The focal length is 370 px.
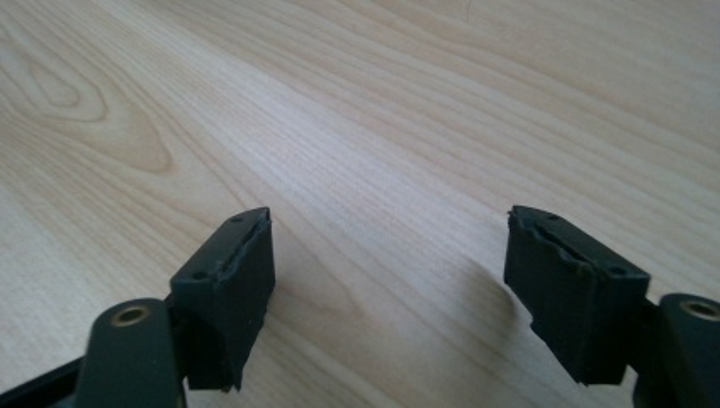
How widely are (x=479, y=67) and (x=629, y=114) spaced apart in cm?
6.3

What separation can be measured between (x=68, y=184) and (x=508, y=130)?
0.156 m

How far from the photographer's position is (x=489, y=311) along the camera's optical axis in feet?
0.347

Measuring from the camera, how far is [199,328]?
62 mm

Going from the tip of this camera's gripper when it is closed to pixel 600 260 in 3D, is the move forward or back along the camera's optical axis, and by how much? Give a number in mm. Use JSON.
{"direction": "back", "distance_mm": 47}

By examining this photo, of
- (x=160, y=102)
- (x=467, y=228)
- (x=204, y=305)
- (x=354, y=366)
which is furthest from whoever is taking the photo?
(x=160, y=102)

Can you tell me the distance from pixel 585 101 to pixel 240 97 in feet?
0.461

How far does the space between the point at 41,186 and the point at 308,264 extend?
0.301 ft

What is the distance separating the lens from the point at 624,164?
0.448 ft

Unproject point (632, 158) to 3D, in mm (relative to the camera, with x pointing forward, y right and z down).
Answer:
(138, 103, -17)

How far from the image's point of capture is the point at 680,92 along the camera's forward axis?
158mm

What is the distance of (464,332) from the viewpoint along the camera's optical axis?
10.3 cm

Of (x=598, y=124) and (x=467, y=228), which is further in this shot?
(x=598, y=124)

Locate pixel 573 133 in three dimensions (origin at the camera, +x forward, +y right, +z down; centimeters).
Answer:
(14.3, 8.3, -2.7)

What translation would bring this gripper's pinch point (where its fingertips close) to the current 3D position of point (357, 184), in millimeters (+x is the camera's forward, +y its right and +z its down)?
(13, -9, -13)

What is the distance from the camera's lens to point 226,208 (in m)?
0.119

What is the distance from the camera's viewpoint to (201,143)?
13.1 cm

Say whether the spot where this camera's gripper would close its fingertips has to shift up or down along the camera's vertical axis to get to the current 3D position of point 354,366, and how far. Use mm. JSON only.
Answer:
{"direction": "down", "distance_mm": 36}

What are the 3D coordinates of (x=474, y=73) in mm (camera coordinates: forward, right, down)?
(157, 49, -55)

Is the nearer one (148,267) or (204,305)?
(204,305)

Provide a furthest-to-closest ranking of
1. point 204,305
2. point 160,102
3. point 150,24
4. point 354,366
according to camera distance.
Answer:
point 150,24
point 160,102
point 354,366
point 204,305

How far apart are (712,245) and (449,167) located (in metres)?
0.089

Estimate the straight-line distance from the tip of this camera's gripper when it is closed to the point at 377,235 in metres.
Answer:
0.006

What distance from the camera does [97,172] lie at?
123 millimetres

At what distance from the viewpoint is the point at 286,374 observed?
0.095 metres

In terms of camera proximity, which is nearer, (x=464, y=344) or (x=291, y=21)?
(x=464, y=344)

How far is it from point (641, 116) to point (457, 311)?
0.388 feet
